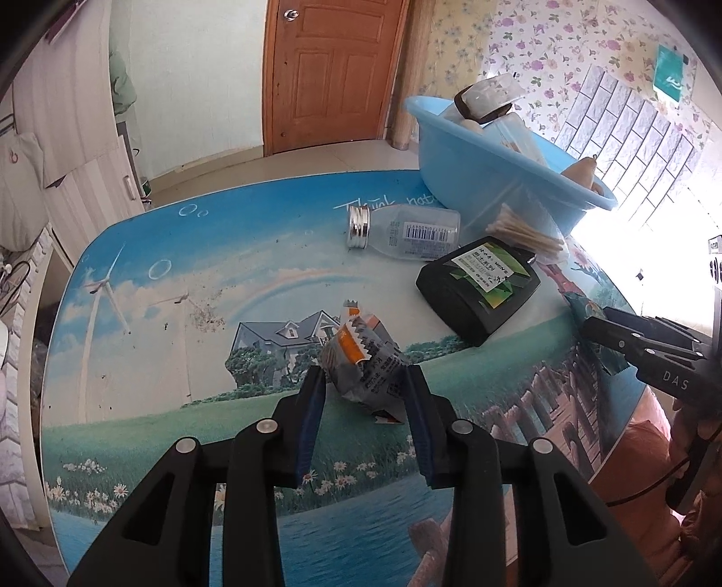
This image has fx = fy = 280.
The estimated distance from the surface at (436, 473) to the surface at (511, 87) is 10.4 inches.
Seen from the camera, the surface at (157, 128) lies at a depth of 34.5 inches.
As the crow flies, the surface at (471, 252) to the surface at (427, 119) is 4.4 inches.
